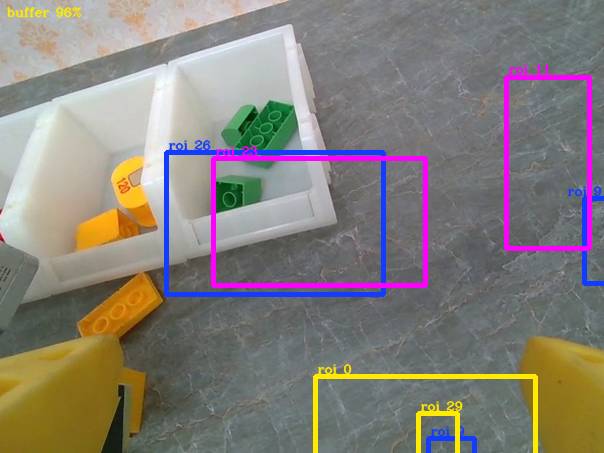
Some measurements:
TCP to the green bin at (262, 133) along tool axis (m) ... 0.287
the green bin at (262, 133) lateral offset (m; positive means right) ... -0.055
